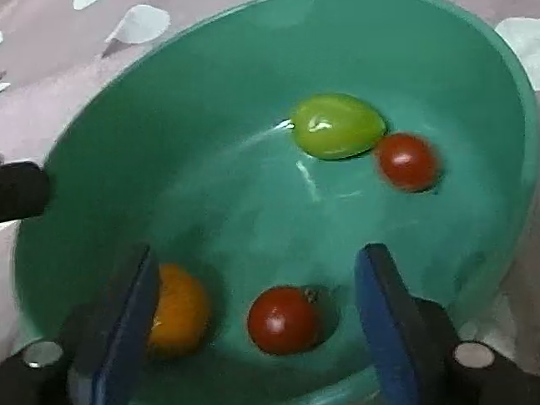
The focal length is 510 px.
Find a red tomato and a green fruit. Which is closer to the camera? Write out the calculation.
Red tomato: at (283, 321), depth ≈ 18.5 cm
Green fruit: at (334, 126), depth ≈ 25.1 cm
Comparison: 18.5 < 25.1
Answer: red tomato
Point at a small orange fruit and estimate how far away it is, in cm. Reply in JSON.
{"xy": [181, 318], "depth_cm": 19.6}
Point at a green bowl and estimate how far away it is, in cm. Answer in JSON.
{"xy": [185, 159], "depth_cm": 28.2}
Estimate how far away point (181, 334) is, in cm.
19.5
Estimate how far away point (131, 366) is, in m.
0.085
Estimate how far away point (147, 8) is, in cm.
46.7
